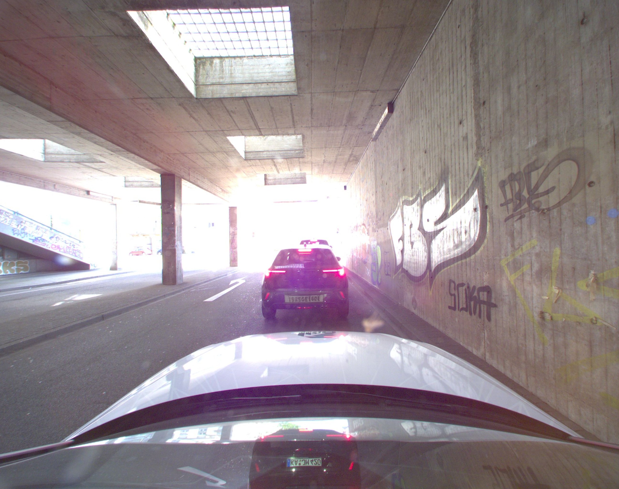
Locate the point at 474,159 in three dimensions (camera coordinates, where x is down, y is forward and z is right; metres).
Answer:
(-1.03, 2.91, 2.02)

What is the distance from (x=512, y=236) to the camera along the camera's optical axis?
2.39 m

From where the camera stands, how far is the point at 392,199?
584 cm

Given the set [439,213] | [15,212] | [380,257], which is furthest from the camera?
[15,212]

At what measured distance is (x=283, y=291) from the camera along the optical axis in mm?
4453

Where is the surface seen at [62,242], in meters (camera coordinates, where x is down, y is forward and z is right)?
(-0.01, 13.86, -15.01)

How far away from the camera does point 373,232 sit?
7.79m

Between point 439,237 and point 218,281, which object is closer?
point 439,237

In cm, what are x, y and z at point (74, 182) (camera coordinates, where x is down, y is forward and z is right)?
(-303, 1181, -1223)

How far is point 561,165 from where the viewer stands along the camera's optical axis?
191 centimetres

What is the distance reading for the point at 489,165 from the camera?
2673 millimetres

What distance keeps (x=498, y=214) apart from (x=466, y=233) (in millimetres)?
561

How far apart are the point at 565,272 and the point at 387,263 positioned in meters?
4.55

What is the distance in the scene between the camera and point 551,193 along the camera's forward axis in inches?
78.5

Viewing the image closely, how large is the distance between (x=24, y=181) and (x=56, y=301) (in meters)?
8.47

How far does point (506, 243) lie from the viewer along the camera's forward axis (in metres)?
2.47

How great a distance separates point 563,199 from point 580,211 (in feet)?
0.50

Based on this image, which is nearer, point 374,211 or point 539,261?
point 539,261

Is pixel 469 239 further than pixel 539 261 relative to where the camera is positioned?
Yes

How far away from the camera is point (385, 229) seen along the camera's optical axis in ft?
21.5

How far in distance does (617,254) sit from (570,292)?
435mm

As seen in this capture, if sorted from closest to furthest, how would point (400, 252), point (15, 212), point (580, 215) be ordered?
point (580, 215)
point (400, 252)
point (15, 212)

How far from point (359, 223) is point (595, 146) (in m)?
8.32
